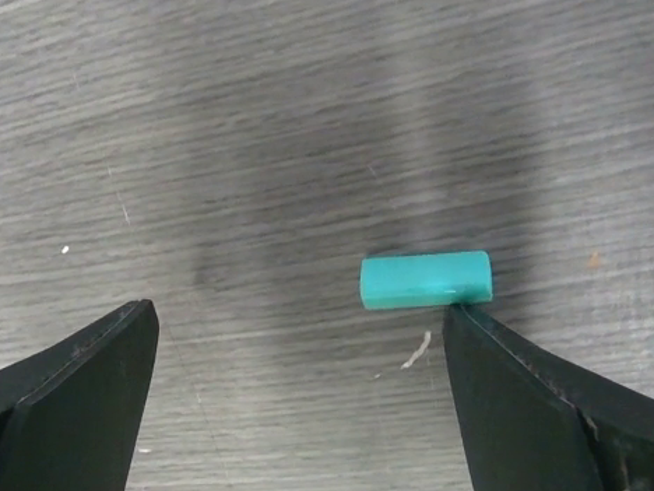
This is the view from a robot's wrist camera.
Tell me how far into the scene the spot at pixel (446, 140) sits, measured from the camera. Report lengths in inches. 5.6
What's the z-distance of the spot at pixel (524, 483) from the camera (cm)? 9.8
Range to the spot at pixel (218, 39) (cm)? 14.7
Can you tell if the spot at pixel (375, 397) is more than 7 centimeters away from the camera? Yes.
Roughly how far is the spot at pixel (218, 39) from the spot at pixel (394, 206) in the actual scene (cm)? 5.9
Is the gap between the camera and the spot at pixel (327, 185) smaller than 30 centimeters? Yes.
